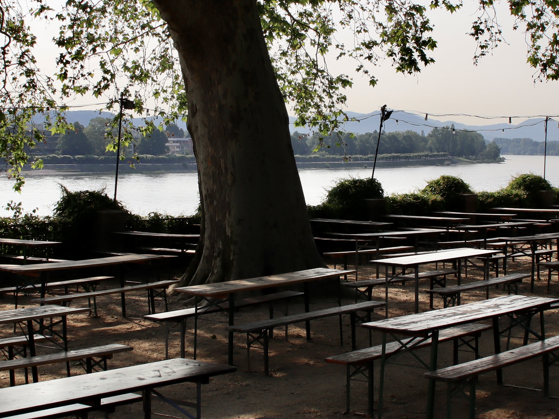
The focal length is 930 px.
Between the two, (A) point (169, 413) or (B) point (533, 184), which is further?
(B) point (533, 184)

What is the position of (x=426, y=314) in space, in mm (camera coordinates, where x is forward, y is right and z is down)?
(6814, 1069, 756)

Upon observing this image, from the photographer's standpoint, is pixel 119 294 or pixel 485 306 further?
pixel 119 294

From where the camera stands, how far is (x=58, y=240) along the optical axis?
14596 millimetres

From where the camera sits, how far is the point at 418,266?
10.0m

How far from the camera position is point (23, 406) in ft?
13.9

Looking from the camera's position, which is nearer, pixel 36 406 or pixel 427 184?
pixel 36 406

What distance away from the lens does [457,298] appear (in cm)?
952

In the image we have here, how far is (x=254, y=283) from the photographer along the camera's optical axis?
324 inches

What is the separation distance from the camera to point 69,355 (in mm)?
5848

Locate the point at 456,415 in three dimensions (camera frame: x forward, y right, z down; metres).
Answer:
(6.47, 1.21, 1.41)

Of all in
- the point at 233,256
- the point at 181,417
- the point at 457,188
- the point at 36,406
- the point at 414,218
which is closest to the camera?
the point at 36,406

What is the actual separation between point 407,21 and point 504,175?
20244 millimetres

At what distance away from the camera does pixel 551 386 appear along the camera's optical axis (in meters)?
7.26

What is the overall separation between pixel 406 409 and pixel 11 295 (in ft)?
22.5

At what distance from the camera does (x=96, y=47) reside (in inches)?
586

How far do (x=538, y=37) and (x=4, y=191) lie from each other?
1047cm

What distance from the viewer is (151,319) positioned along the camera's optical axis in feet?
25.5

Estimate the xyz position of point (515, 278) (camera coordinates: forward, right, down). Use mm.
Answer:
(9124, 2311, 666)

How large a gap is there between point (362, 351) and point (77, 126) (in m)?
12.9

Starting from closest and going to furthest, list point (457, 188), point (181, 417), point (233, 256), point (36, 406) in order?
1. point (36, 406)
2. point (181, 417)
3. point (233, 256)
4. point (457, 188)

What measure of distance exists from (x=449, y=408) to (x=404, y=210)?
12.5 m

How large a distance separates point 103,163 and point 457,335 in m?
11.7
